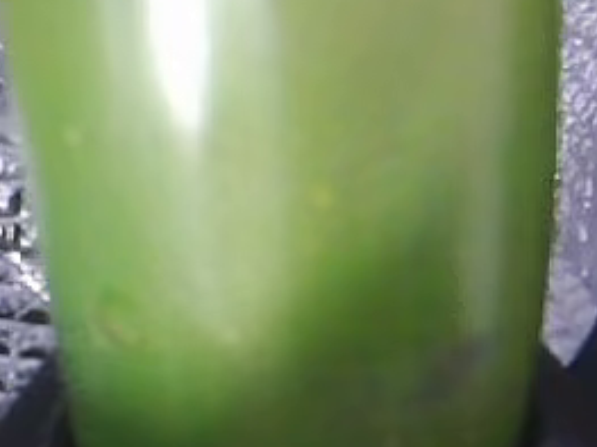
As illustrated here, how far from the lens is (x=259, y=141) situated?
76 mm

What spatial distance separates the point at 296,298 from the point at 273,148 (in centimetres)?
1.2

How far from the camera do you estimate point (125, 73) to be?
0.250 feet

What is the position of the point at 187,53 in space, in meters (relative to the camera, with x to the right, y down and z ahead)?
(-0.007, -0.011, 0.074)

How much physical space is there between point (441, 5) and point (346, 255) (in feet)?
0.063

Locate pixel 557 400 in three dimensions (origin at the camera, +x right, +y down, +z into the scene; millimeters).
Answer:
(23, 16, 100)

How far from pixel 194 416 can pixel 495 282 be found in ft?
0.085

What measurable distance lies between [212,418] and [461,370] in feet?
0.066

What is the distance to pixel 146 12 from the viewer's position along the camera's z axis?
7.4 centimetres

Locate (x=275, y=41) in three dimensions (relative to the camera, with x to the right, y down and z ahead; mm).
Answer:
(-2, -12, 73)

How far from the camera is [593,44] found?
223 mm

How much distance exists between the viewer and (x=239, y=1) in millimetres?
72

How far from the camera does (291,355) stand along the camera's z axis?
0.277 ft

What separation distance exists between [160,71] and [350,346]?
26mm

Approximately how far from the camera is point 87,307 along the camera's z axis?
0.088 m

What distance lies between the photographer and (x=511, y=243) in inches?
3.46

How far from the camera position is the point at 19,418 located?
0.098 meters
